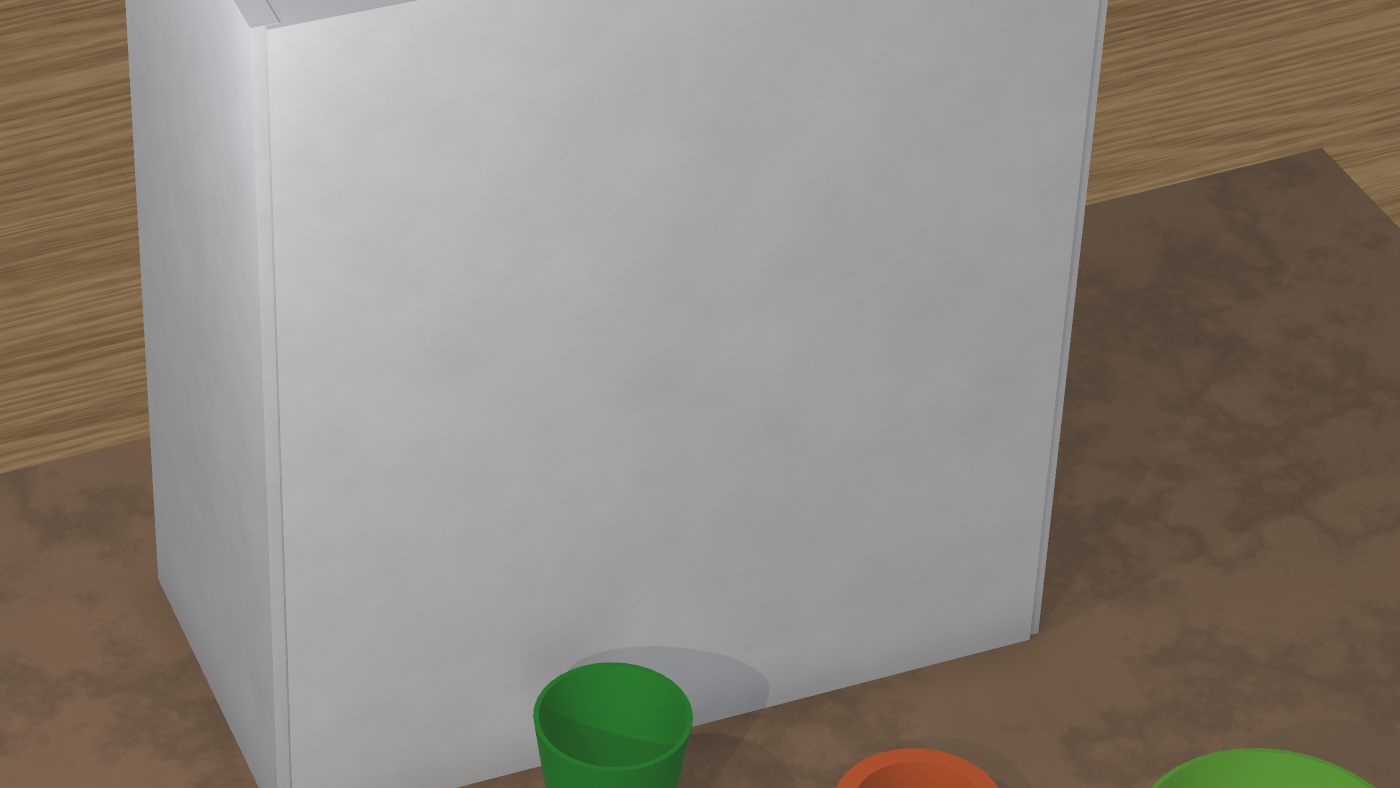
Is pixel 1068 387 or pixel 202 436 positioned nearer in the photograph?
pixel 202 436

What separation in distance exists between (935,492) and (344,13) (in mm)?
538

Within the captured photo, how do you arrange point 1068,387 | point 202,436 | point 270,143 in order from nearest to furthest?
1. point 270,143
2. point 202,436
3. point 1068,387

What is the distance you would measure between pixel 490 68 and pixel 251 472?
0.283 m

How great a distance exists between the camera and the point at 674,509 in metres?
2.423

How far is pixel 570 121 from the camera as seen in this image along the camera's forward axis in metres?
2.229

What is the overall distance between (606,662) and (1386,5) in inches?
95.25

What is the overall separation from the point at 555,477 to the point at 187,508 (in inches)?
9.89

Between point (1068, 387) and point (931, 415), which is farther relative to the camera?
point (1068, 387)

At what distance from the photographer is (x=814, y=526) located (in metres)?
2.475

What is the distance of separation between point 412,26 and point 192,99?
0.555 ft

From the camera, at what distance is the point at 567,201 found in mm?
2260

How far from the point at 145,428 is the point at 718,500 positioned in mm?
1659

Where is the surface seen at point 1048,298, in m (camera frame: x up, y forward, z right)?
(0.054, 2.441, 0.197)

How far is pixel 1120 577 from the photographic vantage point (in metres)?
2.654

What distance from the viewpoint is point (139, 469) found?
8.867ft

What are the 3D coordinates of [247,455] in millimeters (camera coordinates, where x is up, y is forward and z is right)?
(-33, 2326, -243)

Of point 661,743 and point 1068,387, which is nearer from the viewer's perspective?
point 661,743

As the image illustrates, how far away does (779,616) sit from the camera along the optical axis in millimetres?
2508

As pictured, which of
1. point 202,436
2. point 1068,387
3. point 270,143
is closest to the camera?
point 270,143

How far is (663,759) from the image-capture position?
2370 mm

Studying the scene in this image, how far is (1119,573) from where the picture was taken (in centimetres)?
265.6

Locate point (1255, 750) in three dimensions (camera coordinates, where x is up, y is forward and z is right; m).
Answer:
(-0.202, 2.454, 0.315)
